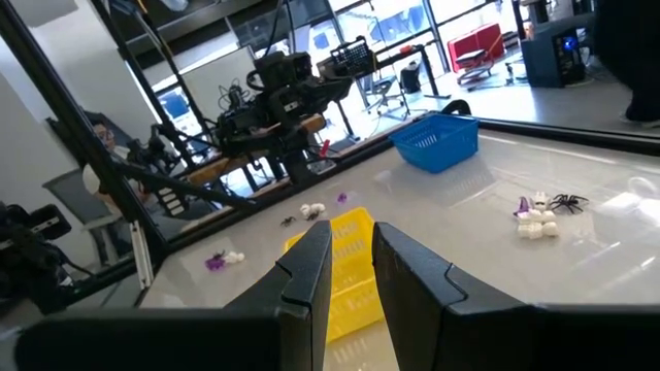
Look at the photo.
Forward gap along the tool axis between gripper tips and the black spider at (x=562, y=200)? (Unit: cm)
Approx. 23.6 cm
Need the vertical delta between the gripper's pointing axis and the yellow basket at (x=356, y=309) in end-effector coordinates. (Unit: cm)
15.6 cm down
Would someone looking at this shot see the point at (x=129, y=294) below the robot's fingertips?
Yes
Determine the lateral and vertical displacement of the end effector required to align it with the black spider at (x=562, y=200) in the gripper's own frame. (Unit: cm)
24.2 cm right and 8.8 cm down
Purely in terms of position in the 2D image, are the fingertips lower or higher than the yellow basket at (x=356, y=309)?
Higher
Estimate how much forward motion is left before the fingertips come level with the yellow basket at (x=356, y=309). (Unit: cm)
Approx. 14.6 cm
